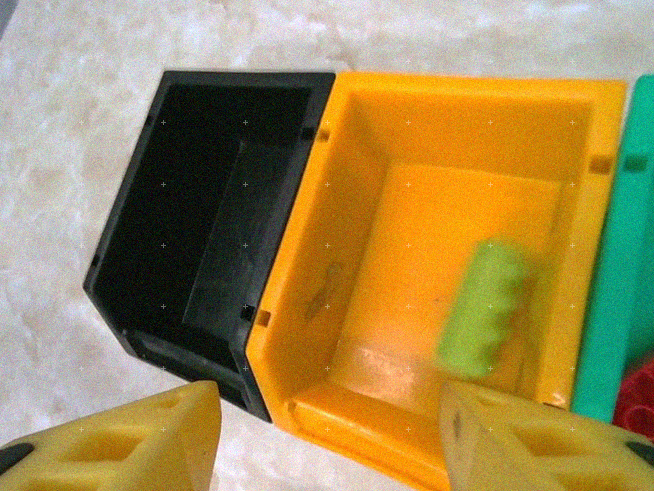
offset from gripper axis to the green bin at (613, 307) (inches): 3.6 to the right, then 0.0 up
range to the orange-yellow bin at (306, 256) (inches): 7.4
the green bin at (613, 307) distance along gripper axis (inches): 1.5
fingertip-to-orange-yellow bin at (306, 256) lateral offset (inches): 0.4 to the left
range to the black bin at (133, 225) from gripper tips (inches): 7.7
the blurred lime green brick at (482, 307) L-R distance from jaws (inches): 2.9 to the right
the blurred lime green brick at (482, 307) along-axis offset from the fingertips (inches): 3.5
